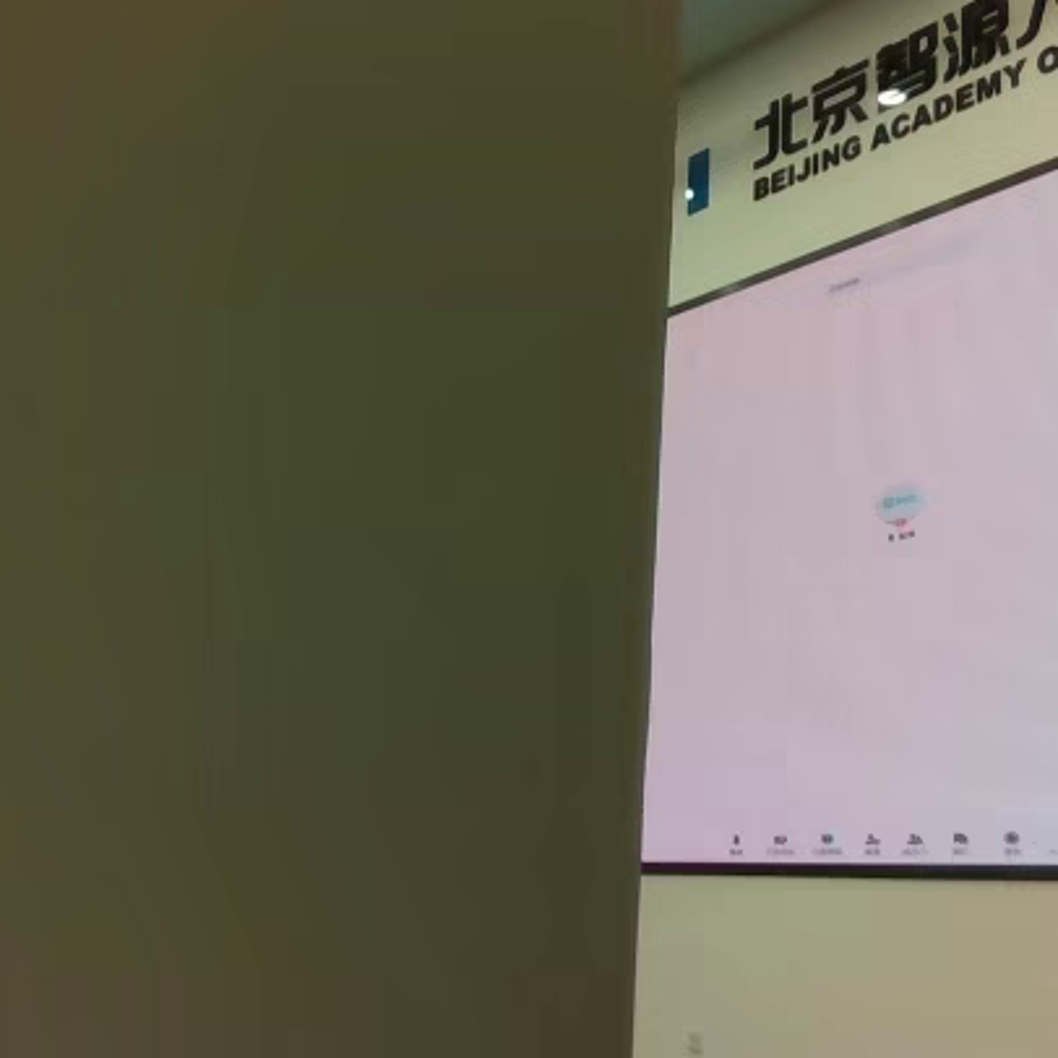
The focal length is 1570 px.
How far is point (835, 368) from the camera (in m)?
4.856
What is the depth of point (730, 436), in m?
5.154
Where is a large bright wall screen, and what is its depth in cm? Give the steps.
Position in the image: (975, 509)
Edge pixels: (965, 207), (965, 866)
Apparent size = 866 − 207 = 659 px
Actual size ≈ 195.4 cm
Distance from the camera = focal length × actual size / apparent size = 1570 × 195.4 / 659 = 465.5 cm
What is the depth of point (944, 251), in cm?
463.0
